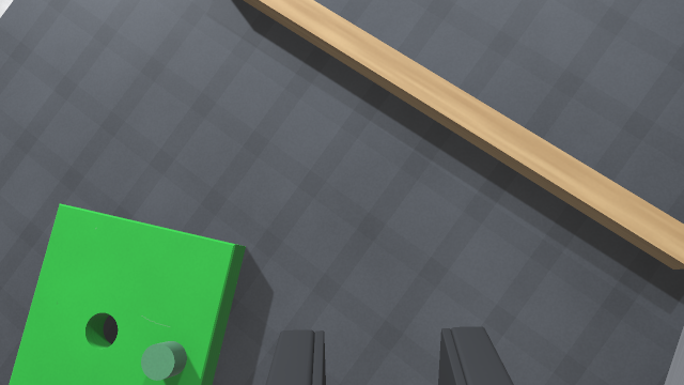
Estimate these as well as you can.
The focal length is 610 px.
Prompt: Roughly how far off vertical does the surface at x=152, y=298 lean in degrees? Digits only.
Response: 90

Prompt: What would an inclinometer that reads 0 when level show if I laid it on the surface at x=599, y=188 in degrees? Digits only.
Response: 0

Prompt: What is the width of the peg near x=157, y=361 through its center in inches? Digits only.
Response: 0.4

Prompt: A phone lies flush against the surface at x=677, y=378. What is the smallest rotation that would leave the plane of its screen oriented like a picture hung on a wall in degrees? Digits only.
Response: 0

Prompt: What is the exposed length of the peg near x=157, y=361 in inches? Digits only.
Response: 0.4

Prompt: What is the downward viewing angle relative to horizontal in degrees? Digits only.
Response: 77

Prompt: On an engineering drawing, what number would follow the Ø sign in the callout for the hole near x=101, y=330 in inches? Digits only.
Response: 0.5

